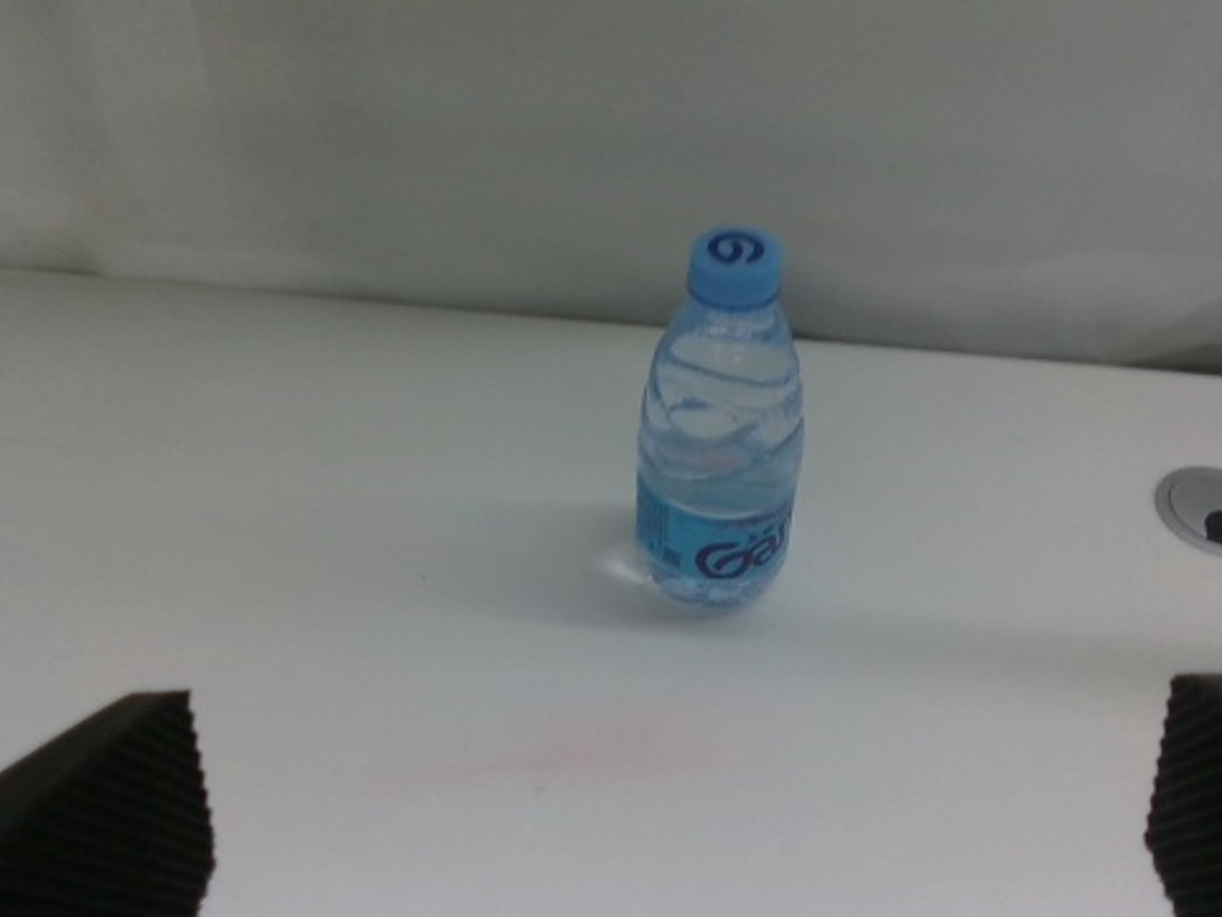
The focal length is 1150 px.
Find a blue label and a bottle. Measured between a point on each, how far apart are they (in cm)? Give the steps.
Blue label: at (706, 546), depth ≈ 45.6 cm
Bottle: at (724, 431), depth ≈ 42.7 cm
Gap in the image plane ≈ 4.5 cm
Depth gap = 45.6 − 42.7 = 2.9 cm
Straight-line distance = √(gap in the image plane² + depth gap²) = √(4.5² + 2.9²) = 5.4 cm
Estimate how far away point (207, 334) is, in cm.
59.8
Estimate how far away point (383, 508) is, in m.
0.52
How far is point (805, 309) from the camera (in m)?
0.63
